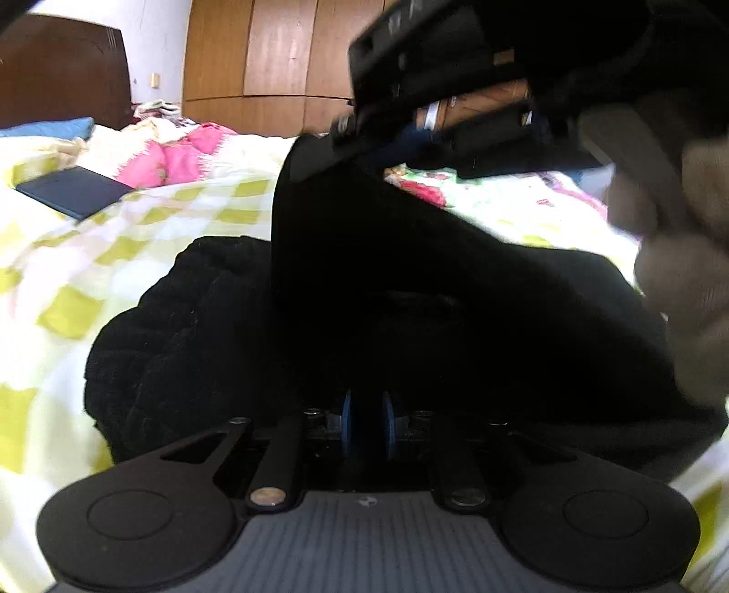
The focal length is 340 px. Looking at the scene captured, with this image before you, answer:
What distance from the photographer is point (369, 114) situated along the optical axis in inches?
3.74

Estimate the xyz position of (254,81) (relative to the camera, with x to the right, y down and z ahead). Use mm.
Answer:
(-697, -1456, 1659)

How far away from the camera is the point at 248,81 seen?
65.03 inches

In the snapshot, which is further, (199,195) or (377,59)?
(199,195)

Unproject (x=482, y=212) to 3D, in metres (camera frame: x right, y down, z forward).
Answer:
(0.216, -0.191, 0.583)

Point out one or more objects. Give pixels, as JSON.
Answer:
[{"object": "yellow-checked bed cover", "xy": [68, 273]}]

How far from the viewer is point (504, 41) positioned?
0.202 ft

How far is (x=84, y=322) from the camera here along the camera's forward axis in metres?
0.187

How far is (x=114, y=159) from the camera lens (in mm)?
518

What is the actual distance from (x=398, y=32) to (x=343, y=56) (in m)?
2.220

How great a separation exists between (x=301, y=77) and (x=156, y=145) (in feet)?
4.988

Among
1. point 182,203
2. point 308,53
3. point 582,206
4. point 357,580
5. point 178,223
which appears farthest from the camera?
point 308,53

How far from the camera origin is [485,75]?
0.239 ft

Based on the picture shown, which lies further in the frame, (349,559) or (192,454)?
(192,454)

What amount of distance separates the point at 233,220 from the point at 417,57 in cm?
34.8

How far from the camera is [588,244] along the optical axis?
21.24 inches

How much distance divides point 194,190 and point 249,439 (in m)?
0.510

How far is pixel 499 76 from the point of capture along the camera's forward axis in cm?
7.2
